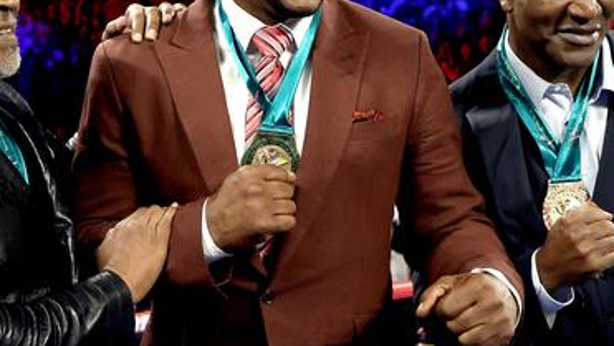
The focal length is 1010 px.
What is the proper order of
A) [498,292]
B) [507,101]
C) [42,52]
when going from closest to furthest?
[498,292] < [507,101] < [42,52]

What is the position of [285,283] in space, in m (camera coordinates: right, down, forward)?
(-0.03, 0.15, 1.41)

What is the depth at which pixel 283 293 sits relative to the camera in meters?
1.40

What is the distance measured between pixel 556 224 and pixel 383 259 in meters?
0.25

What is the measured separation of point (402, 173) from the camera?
59.2 inches

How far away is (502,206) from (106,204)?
1.98 feet

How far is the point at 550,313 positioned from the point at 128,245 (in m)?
0.64

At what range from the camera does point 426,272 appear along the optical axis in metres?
1.49

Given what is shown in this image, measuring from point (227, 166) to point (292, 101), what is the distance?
13 centimetres

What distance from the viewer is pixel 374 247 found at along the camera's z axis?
145 cm

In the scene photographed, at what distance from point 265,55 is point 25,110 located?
38 cm

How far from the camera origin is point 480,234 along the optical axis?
1446mm

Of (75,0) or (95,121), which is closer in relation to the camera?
(95,121)

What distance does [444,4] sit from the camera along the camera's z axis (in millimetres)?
10239

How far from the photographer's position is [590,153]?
1.62m

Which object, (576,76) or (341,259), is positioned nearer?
(341,259)

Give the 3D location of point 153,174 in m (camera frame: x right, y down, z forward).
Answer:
(-0.22, 0.00, 1.44)

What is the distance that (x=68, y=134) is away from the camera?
7355 millimetres

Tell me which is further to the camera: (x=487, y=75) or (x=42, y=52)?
(x=42, y=52)

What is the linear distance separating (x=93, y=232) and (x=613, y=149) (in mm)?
804

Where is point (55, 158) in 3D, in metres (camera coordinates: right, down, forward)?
(-0.38, -0.02, 1.50)

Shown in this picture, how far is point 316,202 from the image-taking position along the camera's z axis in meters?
1.40

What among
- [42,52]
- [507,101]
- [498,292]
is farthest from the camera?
[42,52]
